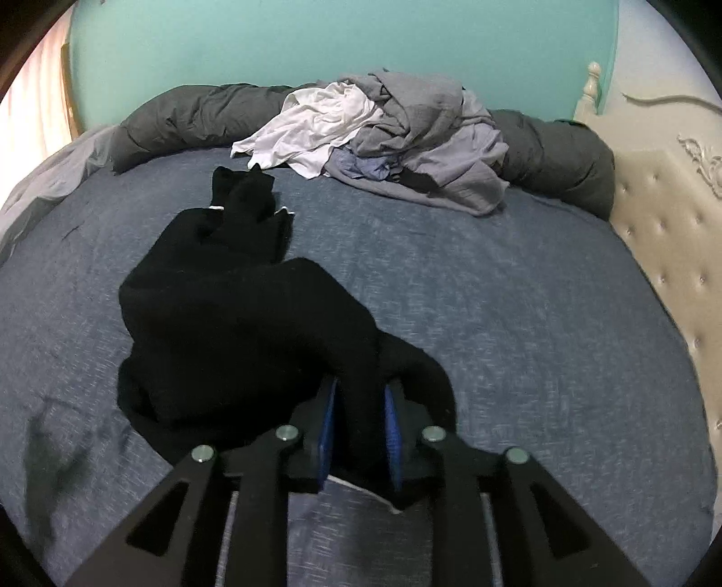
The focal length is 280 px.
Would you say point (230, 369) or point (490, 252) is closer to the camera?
point (230, 369)

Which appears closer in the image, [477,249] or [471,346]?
[471,346]

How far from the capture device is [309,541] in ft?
0.576

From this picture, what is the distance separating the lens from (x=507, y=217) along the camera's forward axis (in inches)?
21.20

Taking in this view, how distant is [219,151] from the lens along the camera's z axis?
26.04 inches

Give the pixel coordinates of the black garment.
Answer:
[235, 325]

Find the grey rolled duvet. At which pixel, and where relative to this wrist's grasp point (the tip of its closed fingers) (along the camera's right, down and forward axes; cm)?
(190, 113), offset (-55.2, -67.3, 46.5)

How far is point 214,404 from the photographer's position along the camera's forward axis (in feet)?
0.462

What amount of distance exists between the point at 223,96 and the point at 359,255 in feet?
2.684

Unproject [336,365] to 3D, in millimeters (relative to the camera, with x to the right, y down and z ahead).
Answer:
(-10, 22, 113)

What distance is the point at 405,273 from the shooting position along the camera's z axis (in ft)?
1.278

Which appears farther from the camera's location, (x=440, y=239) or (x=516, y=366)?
(x=440, y=239)

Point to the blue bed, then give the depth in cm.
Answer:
(519, 316), 35.0 cm

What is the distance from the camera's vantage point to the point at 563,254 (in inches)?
18.25

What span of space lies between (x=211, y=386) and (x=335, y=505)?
154 millimetres

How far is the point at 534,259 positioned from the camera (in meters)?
0.444

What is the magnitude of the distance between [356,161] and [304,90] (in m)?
0.295

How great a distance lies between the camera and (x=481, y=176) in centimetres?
47.5

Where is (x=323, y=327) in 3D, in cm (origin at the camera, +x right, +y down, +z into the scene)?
(-1.6, 0.7, 12.0)

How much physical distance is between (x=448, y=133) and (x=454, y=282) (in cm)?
39.0
